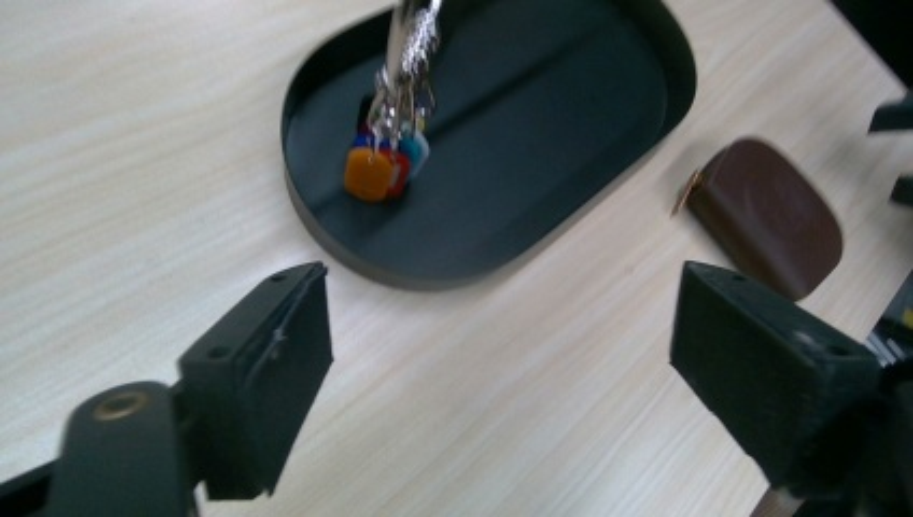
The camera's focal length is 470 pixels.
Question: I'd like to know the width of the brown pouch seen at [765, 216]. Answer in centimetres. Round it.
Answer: The brown pouch seen at [765, 216]: about 10 centimetres.

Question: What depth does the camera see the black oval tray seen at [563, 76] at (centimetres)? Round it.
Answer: The depth is 32 centimetres.

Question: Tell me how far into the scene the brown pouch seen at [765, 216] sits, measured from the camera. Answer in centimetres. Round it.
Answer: That's 30 centimetres.

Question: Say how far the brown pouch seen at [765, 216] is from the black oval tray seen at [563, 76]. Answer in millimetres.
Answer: Roughly 161 millimetres in a straight line.

